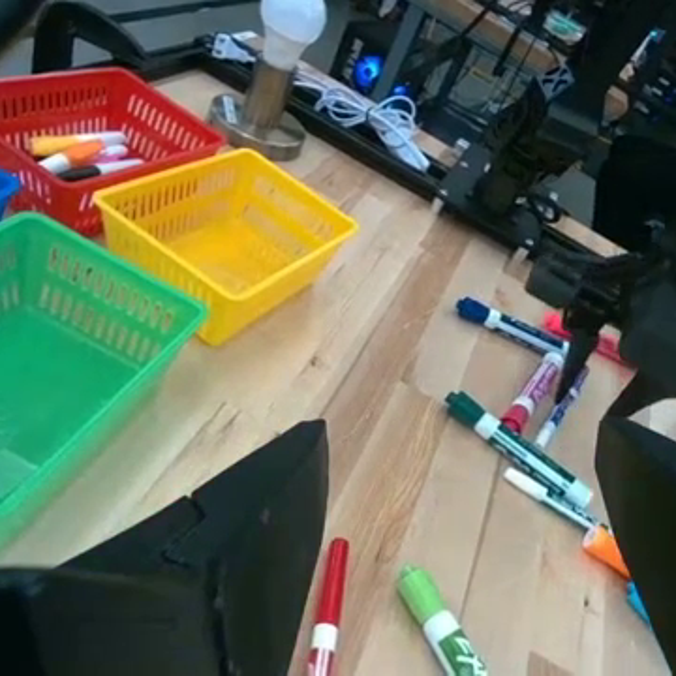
Operator: Looking from the camera, where would a wedge on the orange cap at pixel (594, 543) stop it from drifting sideways into the green-capped marker at pixel (453, 648), right or left?
Robot: Left
Operator: Which direction, left or right as seen in the image, should the orange cap at pixel (594, 543) be nudged to get it farther from the green-capped marker at pixel (453, 648)?
Robot: Right
